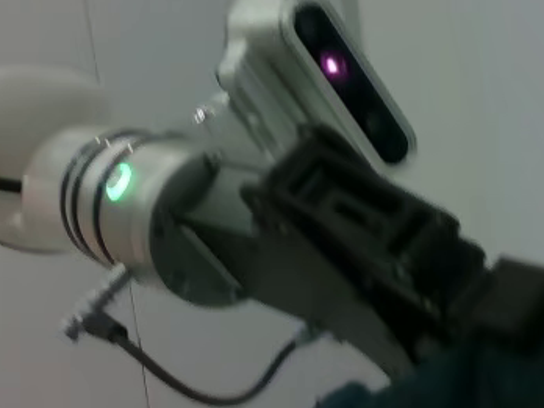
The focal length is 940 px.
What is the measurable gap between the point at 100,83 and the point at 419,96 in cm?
51.7

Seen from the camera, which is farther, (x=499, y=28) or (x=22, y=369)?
(x=22, y=369)

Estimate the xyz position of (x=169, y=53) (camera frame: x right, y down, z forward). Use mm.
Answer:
(-142, -210, 1330)

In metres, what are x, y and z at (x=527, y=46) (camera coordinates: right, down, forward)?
(0.209, -0.129, 0.763)

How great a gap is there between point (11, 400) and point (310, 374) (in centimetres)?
40.8

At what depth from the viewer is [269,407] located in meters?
1.322

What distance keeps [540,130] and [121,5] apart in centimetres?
74.4

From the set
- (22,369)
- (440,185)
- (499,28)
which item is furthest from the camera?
(22,369)

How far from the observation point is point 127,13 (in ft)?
4.368

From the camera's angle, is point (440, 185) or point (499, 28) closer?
point (499, 28)

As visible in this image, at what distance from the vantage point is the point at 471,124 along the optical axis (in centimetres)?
88.6

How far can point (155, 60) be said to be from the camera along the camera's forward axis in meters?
1.330

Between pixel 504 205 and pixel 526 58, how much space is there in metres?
0.147

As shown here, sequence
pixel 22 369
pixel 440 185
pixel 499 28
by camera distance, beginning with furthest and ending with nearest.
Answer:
pixel 22 369 → pixel 440 185 → pixel 499 28

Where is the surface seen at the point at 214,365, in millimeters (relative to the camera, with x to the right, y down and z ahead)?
(-79, 223, 1323)

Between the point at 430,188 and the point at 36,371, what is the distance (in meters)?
0.632

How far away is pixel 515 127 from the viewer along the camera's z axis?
80.4 centimetres

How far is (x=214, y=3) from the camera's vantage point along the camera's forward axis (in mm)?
1332

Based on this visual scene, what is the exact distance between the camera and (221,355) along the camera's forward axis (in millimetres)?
1323

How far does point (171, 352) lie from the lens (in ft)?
4.343

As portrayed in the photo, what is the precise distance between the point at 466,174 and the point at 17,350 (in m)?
0.712

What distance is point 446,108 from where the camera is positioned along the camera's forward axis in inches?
36.86
